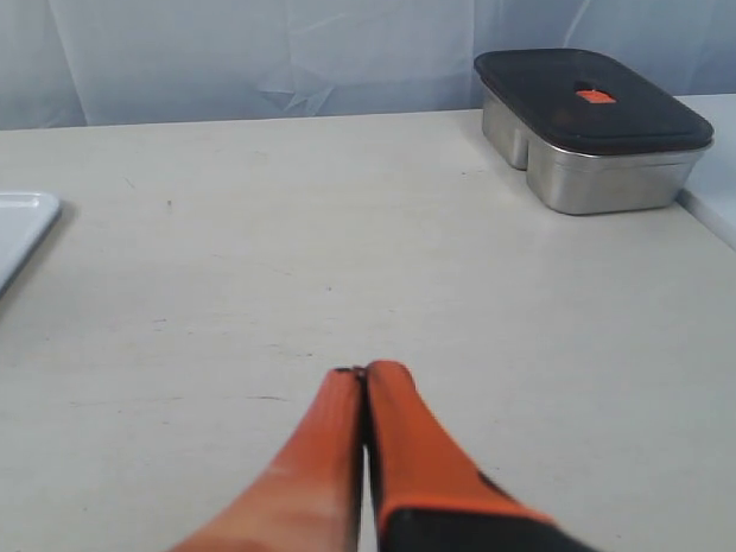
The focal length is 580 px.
Prompt: What's the camera's distance to pixel (608, 115)?
Options: 2412 millimetres | 500 millimetres | 5298 millimetres | 1098 millimetres
Response: 500 millimetres

Prompt: Which sits closer to the camera, pixel (264, 213) or pixel (179, 75), in this frame?
Options: pixel (179, 75) | pixel (264, 213)
Response: pixel (264, 213)

Prompt: Find the depth of pixel (10, 423).
Options: 530 millimetres | 323 millimetres
Response: 323 millimetres

Prompt: What depth does the camera see pixel (303, 442) at?
Options: 529 millimetres | 291 millimetres | 89 millimetres | 161 millimetres
Response: 89 millimetres

